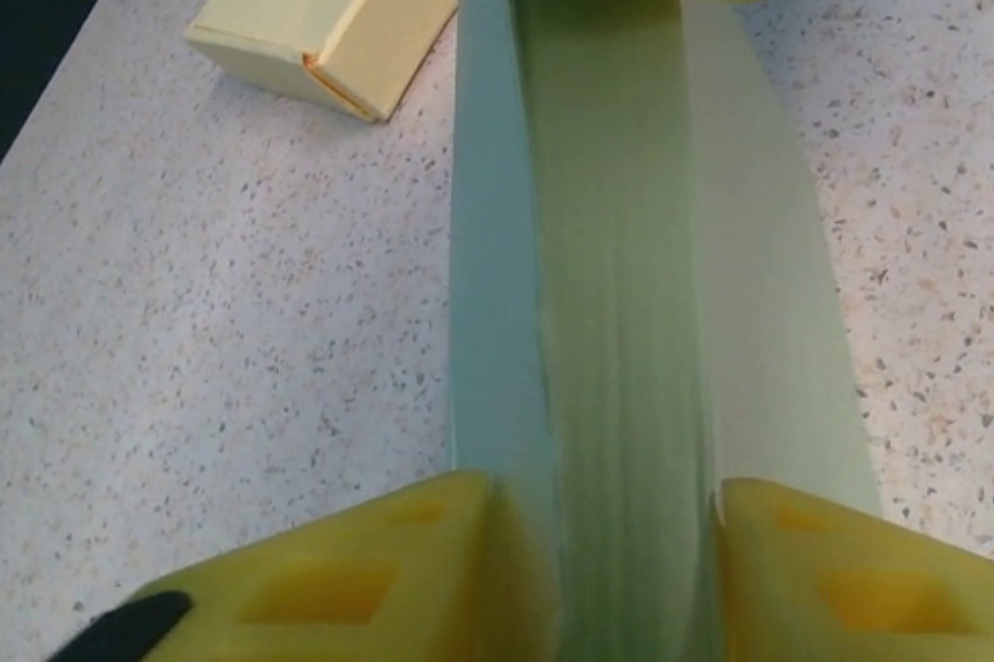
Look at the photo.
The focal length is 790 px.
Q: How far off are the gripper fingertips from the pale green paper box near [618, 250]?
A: Around 35 mm
